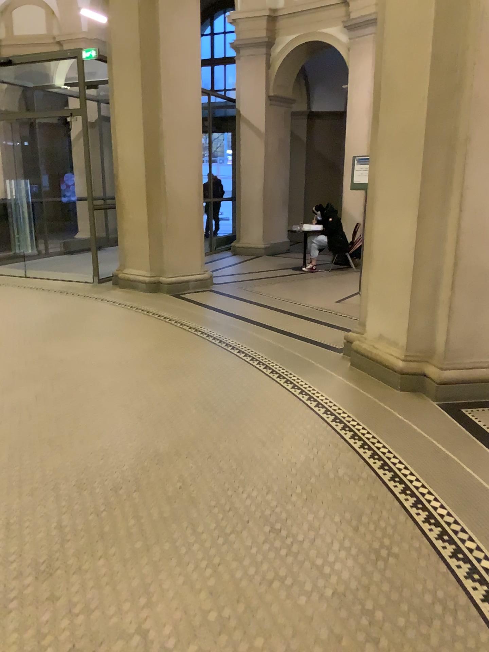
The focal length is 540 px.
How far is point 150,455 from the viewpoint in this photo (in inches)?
121

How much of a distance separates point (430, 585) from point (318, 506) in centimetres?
63

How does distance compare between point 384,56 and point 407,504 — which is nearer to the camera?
point 407,504

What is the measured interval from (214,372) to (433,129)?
2399mm

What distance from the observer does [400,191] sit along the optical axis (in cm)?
396

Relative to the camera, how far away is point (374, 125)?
4320mm

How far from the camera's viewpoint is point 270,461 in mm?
3020

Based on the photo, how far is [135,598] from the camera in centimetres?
201

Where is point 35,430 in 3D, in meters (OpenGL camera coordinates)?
(-1.29, -0.69, -3.35)

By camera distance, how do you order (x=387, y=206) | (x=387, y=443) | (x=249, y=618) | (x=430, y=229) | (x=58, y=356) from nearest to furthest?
(x=249, y=618) → (x=387, y=443) → (x=430, y=229) → (x=387, y=206) → (x=58, y=356)

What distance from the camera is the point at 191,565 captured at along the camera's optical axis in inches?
86.1

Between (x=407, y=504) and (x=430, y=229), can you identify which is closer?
(x=407, y=504)

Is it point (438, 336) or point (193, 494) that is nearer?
point (193, 494)

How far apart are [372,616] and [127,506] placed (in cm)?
121

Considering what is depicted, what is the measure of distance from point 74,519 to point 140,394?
1488mm

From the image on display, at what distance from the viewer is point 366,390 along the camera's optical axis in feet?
13.2

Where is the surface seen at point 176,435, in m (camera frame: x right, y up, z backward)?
(-0.42, -0.72, -3.32)

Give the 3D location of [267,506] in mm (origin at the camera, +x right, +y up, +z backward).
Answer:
(115, -899, -2580)

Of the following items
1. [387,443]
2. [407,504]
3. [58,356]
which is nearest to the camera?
[407,504]

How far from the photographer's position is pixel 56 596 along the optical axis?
79.6 inches

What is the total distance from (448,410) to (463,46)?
92.8 inches

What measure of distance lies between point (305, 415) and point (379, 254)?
59.9 inches

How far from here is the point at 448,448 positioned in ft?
10.3
